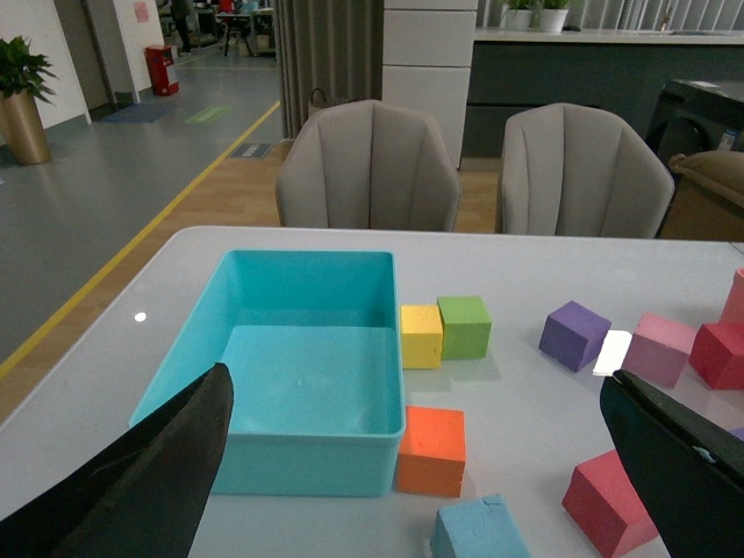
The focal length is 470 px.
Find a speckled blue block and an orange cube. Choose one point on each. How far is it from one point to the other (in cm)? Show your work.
Speckled blue block: pixel (477, 528), depth ≈ 36.5 cm
Orange cube: pixel (433, 444), depth ≈ 43.2 cm
Gap in the image plane ≈ 5.1 cm
Depth gap = 43.2 - 36.5 = 6.7 cm
Straight-line distance = sqrt(gap in the image plane^2 + depth gap^2) = sqrt(5.1^2 + 6.7^2) = 8.4 cm
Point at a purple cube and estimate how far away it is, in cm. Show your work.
Pixel: (574, 331)
Edges: (546, 321), (599, 350)
Size in pixels = sqrt((599 - 546)^2 + (350 - 321)^2) = 60 px
Physical size ≈ 8.0 cm
Depth = focal length * physical size / size in pixels = 470 * 8.0 / 60 = 62.7 cm
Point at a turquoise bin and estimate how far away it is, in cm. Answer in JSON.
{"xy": [300, 324], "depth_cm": 68.0}
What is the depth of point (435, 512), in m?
0.440
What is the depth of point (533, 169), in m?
1.120
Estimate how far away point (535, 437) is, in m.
0.516
